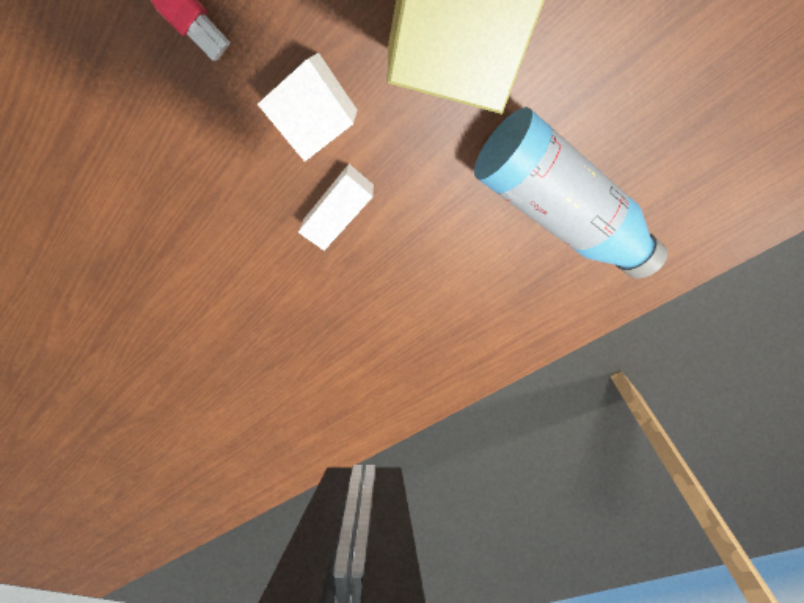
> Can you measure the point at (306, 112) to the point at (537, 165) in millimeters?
123
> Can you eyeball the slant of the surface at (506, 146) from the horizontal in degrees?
90
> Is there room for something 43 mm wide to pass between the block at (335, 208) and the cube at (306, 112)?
no
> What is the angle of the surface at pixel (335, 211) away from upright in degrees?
90
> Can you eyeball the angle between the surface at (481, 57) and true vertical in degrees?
90
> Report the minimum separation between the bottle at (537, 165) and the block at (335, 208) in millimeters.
64
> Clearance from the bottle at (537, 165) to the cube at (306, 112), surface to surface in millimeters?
77
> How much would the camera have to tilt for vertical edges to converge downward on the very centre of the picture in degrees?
39
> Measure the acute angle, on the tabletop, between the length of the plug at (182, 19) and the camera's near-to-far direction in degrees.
37
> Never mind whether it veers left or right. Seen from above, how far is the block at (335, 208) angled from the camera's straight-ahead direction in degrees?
45
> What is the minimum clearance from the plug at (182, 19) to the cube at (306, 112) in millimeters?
28
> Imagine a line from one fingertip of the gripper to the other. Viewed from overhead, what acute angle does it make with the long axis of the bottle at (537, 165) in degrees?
35
